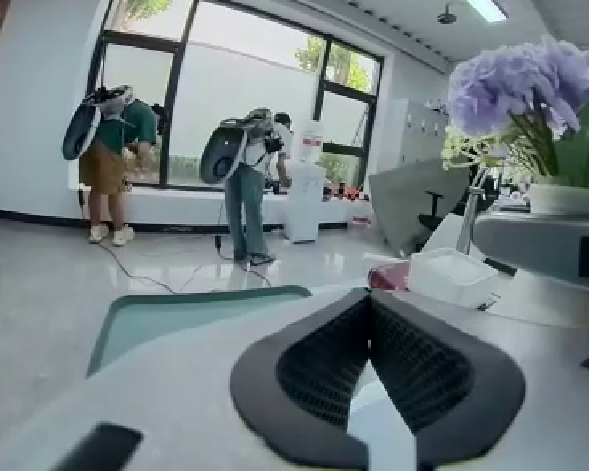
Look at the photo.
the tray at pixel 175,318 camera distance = 0.40 m
